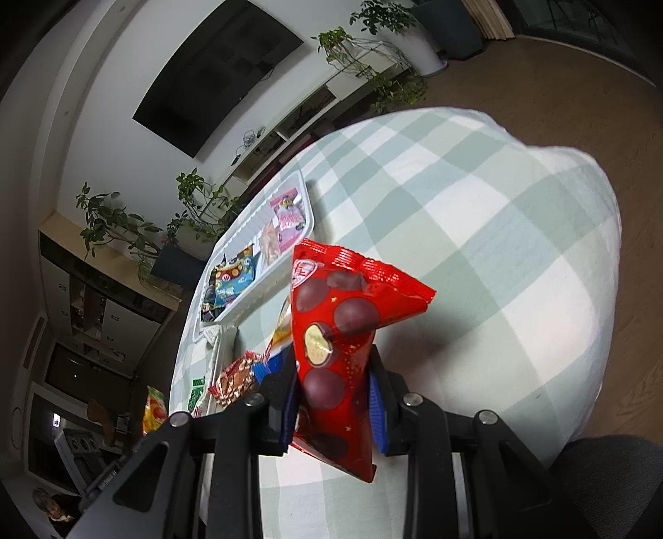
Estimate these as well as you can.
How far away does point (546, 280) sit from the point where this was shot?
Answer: 11.0 cm
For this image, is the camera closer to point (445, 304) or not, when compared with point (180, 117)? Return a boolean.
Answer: true
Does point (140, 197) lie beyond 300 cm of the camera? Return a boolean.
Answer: false
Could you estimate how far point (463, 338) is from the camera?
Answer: 13.7 cm
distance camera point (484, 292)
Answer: 13.9 cm
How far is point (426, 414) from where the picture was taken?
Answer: 7.2 cm
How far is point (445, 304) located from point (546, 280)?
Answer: 7.1 cm
